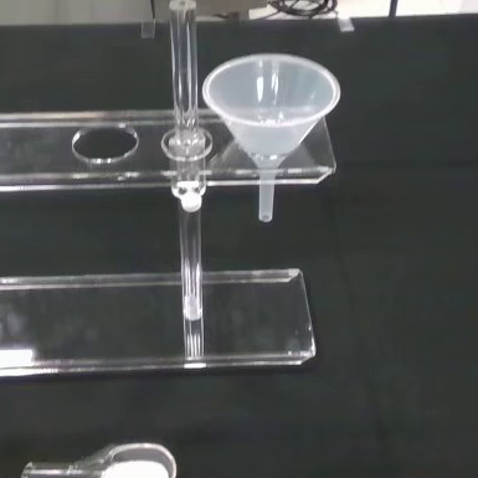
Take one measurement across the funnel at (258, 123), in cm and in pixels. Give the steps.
Actual size ≈ 7.2 cm
Opposite edges: (203, 92), (299, 147)
Apparent size = √((299 − 203)² + (147 − 92)²) = 111 px
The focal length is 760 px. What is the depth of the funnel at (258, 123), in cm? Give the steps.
Depth = focal length × actual size ÷ apparent size = 760 × 7.2 ÷ 111 = 49.3 cm
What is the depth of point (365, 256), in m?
0.703
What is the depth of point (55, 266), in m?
0.691
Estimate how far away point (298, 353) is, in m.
0.614
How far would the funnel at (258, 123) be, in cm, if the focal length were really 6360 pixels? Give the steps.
Depth = focal length × actual size ÷ apparent size = 6360 × 7.2 ÷ 111 = 412.5 cm
